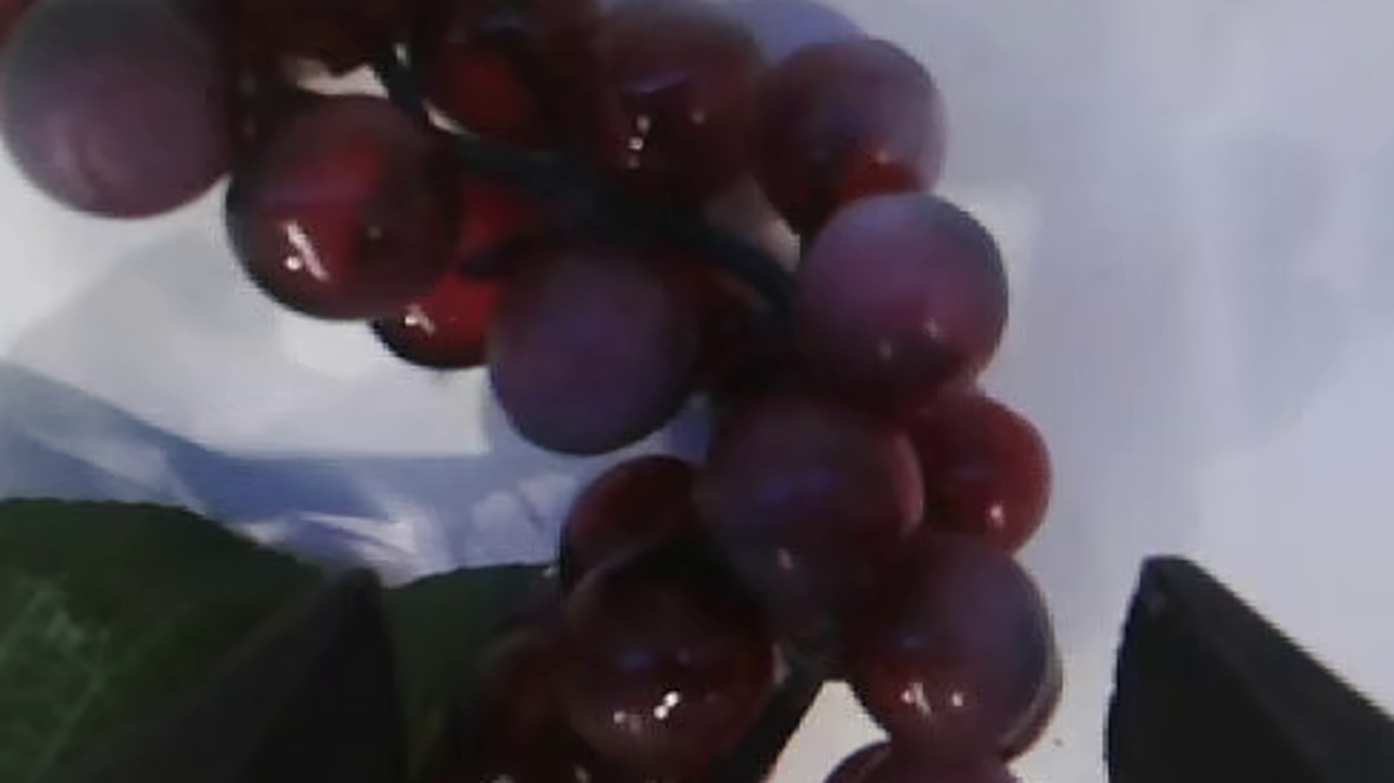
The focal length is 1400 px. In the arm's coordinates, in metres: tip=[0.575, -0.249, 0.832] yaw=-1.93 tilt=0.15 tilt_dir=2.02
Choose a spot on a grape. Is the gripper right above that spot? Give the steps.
Grape: pixel (701, 538)
Going straight down, the gripper lands at: (745, 602)
Offset right in the image ≈ -0.004 m
Offset up in the image ≈ 0.007 m
Image right, in the arm's axes = (cos(yaw), sin(yaw)) = (cos(-1.93), sin(-1.93)) = (-0.352, -0.936)
Image up, in the arm's axes = (-sin(yaw), cos(yaw)) = (0.936, -0.352)
Move = offset right × image right + offset up × image up = -0.004 × (-0.352, -0.936) + 0.007 × (0.936, -0.352) = (0.008, 0.001) m
New position = tip + move = (0.575, -0.249) + (0.008, 0.001) = (0.583, -0.248) m
Distance to move = √(0.008² + 0.001²) = 0.008 m
Lined up (within 0.02 m)? 0.008 < 0.02, so yes
